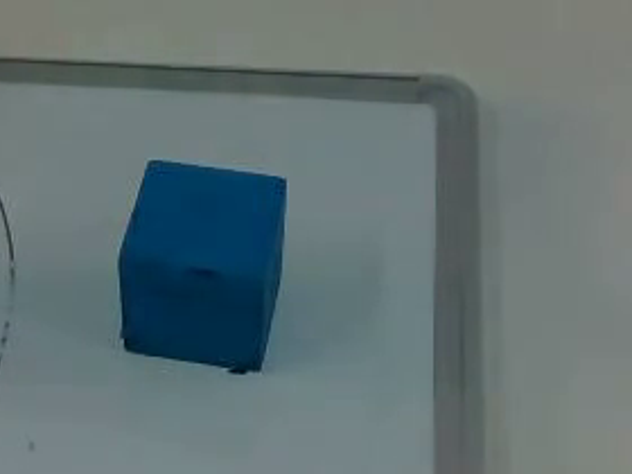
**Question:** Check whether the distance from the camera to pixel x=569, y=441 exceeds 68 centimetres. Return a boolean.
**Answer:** false

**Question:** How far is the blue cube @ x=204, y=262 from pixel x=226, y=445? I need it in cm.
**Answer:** 6.3 centimetres

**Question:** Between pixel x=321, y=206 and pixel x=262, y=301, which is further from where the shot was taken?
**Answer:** pixel x=321, y=206

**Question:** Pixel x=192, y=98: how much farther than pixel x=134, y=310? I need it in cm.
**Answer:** 12.6 centimetres

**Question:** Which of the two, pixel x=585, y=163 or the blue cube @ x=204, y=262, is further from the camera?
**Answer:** pixel x=585, y=163

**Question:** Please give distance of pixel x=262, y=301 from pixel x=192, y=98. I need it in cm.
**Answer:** 16.2 centimetres

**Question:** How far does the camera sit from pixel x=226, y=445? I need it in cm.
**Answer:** 45.5 centimetres

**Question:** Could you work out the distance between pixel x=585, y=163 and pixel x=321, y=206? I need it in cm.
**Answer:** 11.1 centimetres

